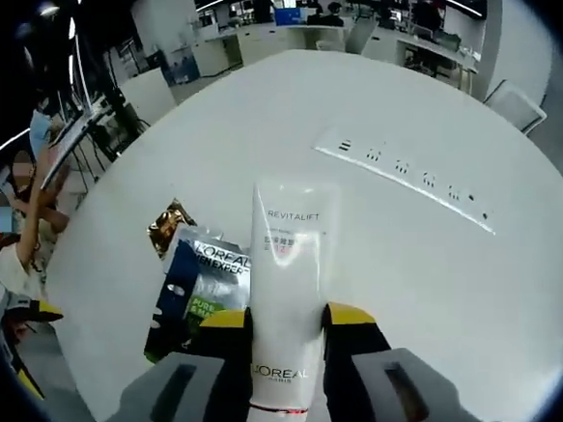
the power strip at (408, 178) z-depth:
22.2 cm
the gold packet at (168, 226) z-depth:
23.5 cm
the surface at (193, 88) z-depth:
264.1 cm
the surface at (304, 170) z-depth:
25.1 cm
